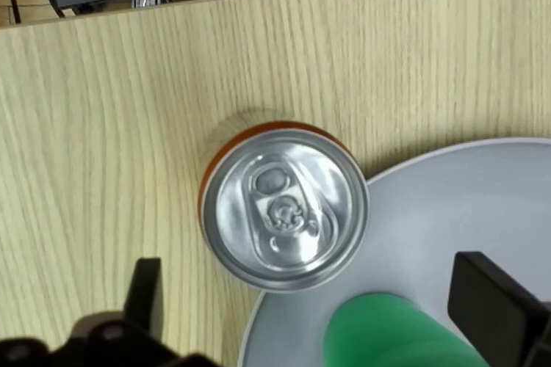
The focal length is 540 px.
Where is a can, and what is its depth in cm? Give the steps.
Location: (284, 187)
Endpoints: (283, 120), (283, 291)
Span in pixels = 291 - 120 = 171 px
True span ≈ 5.6 cm
Distance = focal length * true span / span in pixels = 540 * 5.6 / 171 = 17.7 cm
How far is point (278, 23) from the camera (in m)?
0.26
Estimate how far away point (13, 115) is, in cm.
26.7
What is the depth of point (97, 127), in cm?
26.8
